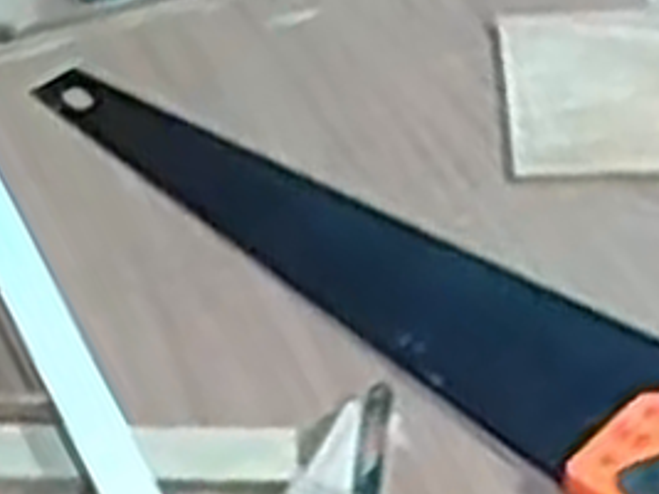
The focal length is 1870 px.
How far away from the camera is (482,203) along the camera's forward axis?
1019mm

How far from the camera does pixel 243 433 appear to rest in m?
0.88

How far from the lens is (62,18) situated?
113.0 centimetres

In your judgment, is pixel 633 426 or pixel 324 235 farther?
pixel 324 235

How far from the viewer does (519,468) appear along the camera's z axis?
885 mm

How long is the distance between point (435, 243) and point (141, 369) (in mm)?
170

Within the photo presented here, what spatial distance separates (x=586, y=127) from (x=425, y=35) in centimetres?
12.7

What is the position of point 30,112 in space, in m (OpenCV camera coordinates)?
(-0.165, -0.075, 1.075)

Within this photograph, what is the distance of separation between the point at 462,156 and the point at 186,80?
0.552 ft

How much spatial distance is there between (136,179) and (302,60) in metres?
0.14

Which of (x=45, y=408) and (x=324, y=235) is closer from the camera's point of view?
(x=45, y=408)

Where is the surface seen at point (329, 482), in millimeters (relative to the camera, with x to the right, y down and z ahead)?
(0, 107, 854)

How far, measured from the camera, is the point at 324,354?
3.061 feet

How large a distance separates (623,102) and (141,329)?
30.9cm

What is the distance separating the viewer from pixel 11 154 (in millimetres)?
1052

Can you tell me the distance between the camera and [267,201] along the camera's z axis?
3.334ft

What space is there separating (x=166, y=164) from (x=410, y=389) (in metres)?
0.21

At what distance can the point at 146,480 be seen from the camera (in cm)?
85.5

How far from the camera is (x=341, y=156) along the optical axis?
41.21 inches

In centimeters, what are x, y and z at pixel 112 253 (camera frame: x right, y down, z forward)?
(-11.2, 0.3, 99.5)
